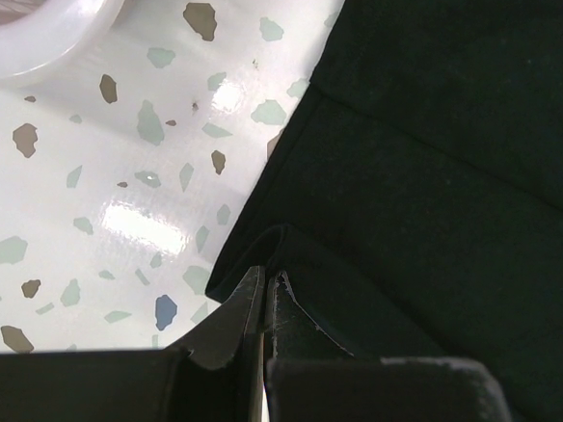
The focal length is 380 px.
### How far into the scene is the spot at pixel x=509, y=26, counting from the camera? Tell me briefly.
The depth is 0.194 m.

### Estimate the distance between the camera and the spot at pixel x=13, y=275. Tell me briefly.
Roughly 0.207 m.

### Is the separation between the spot at pixel x=411, y=333 and the camera under 0.14 m? Return a boolean.
false

### Depth of the spot at pixel x=367, y=218 from the viewer? Tell me briefly.
Somewhere near 0.211 m.

### Taking depth into account, what's the distance between the spot at pixel x=411, y=333 and the spot at pixel x=127, y=309? Tell me briefly.
About 0.168 m apart.

### I'd like the distance from the camera to the spot at pixel x=78, y=208. Tell me briefly.
Depth: 0.203 m.

### How far does the spot at pixel x=406, y=13 lie from the point of view of this shot? Tell me briefly.
About 0.190 m.

